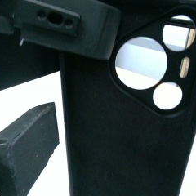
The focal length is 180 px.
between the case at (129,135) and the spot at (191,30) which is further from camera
spot at (191,30)
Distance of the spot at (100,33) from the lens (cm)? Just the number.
6.5
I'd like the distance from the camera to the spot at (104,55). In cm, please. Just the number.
6.9
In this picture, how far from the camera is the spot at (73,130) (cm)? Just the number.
10.6
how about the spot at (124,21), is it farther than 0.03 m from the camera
yep
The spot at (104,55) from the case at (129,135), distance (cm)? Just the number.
4.2
